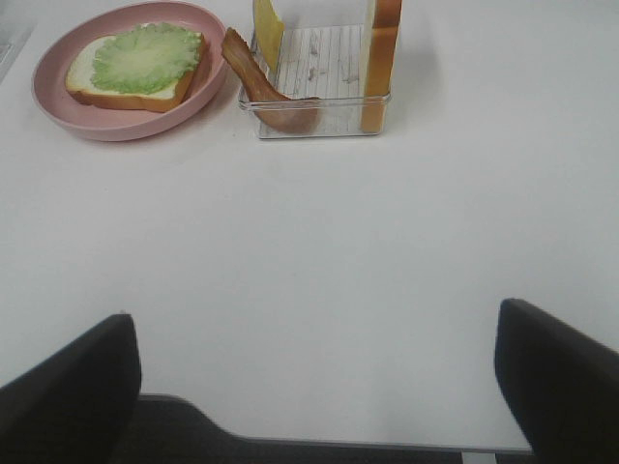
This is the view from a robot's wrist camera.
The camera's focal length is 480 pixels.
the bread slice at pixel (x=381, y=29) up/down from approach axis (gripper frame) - Up: 7.2 cm
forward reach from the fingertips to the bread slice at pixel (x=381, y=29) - 28.1 cm
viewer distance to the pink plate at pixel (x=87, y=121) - 48.8 cm
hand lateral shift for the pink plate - Left: 21.4 cm
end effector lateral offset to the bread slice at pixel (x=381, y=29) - Right: 5.9 cm
